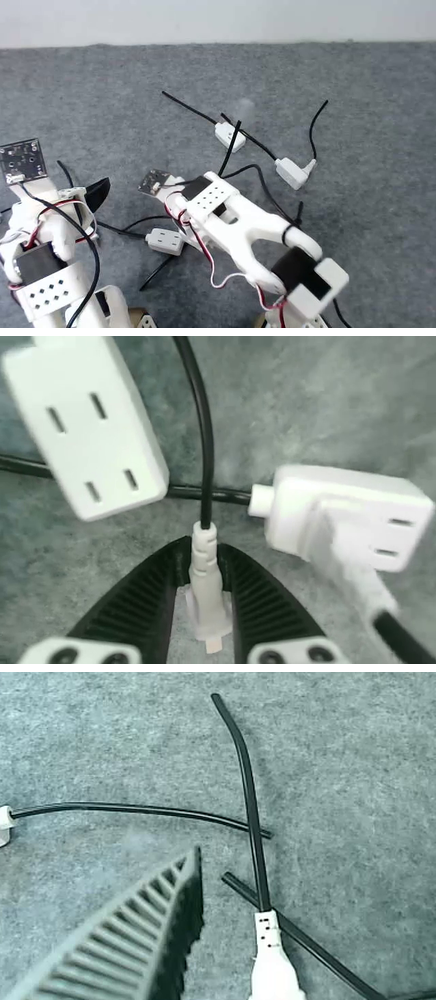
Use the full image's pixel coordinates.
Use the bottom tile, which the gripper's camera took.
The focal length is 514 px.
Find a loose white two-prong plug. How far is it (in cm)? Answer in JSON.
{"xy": [274, 982], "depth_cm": 21.4}
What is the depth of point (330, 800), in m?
0.255
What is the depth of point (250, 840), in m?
0.238
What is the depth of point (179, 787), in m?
0.264
